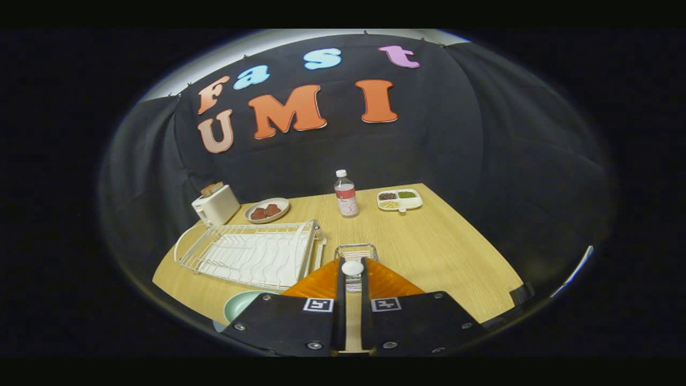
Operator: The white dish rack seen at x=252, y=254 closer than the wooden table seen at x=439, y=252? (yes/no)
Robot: no
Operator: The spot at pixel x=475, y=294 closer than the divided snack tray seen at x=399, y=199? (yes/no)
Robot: yes
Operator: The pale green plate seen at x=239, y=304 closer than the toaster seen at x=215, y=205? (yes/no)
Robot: yes
